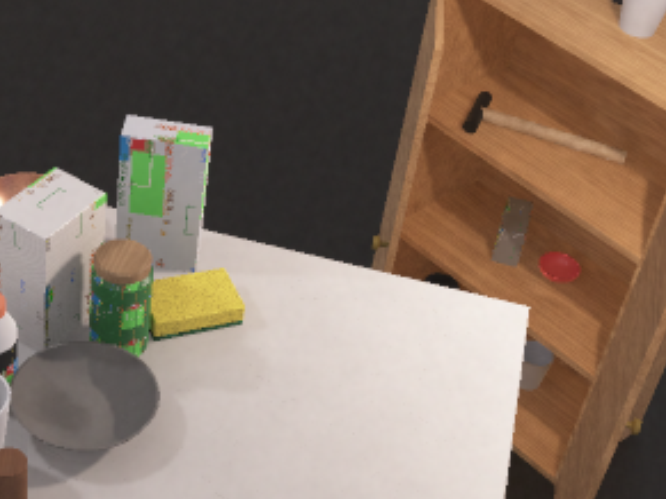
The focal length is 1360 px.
[request] how far is it the bowl @ (83,394) to the box @ (49,255)
Reply in plain English.
[reply] 0.16m
[request] Can you tell how far the bowl @ (83,394) is from the camera? Reply in plain English.
[reply] Around 1.40m.
[request] The point at (241,250) from the point at (14,497), distance? Reply in plain English.
[reply] Estimated: 0.48m.
[request] So how far is the point at (179,321) from the point at (106,415)? Reply in plain English.
[reply] 0.15m
[request] I need to know which of the point at (417,259) and the box @ (49,255) is farther from the camera. Reply in plain English.
[reply] The point at (417,259), I'd say.
